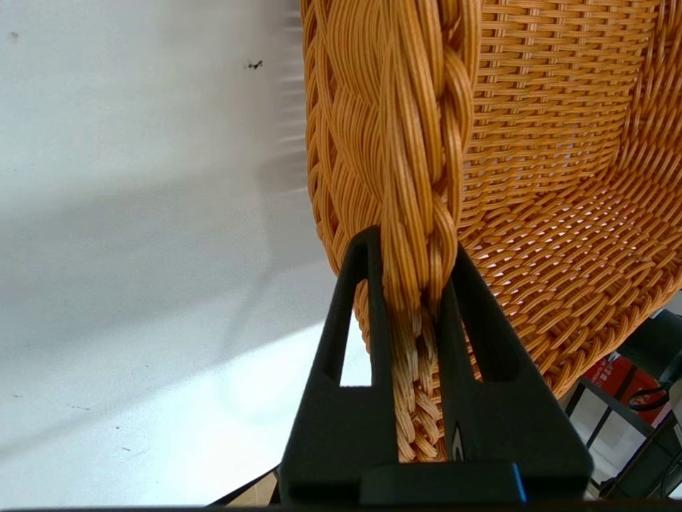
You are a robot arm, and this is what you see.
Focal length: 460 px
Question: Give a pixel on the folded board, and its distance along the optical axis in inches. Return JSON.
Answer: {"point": null, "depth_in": null}

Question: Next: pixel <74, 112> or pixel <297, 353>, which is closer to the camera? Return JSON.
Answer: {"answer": "pixel <74, 112>"}

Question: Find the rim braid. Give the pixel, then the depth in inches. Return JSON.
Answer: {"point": [420, 177], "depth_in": 3.5}

